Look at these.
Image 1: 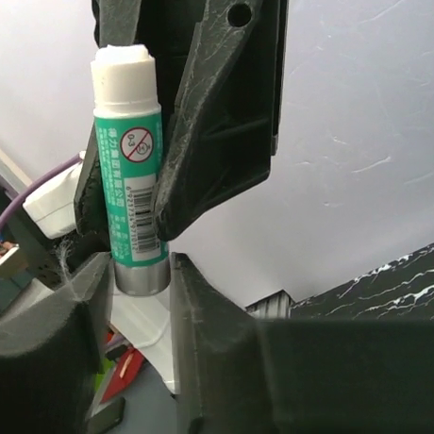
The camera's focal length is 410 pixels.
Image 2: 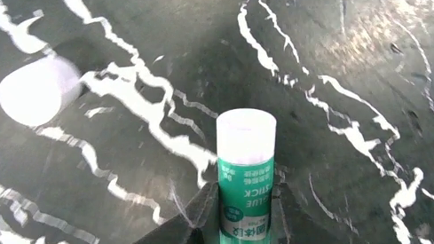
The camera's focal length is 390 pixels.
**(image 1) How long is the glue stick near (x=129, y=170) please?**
approx. 7.3 cm

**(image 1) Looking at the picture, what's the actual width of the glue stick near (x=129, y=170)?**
approx. 1.7 cm

